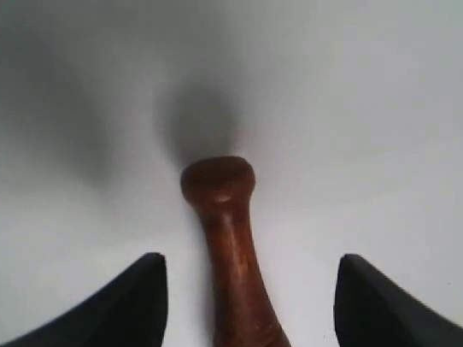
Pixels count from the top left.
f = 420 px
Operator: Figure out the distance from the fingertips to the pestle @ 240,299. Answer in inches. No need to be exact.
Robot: 1 in.
